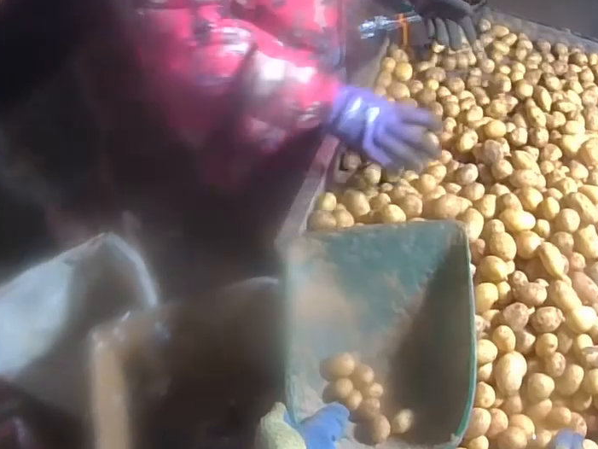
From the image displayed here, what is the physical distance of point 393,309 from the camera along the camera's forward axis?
0.525m

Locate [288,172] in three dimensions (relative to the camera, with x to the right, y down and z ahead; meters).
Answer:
(-0.019, -0.099, 1.005)

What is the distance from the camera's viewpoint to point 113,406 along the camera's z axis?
1.957 ft

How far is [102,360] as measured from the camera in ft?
1.958

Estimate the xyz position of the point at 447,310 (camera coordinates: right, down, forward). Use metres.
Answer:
(0.146, 0.079, 0.492)

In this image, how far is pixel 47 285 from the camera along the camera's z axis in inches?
32.40

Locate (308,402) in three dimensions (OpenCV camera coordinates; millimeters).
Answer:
(13, 173, 496)

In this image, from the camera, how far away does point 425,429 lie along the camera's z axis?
462mm

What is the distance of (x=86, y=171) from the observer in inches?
46.92

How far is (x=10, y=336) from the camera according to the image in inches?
29.76

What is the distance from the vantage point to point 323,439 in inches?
16.83

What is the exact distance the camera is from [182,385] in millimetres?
669

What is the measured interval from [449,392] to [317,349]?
144 mm
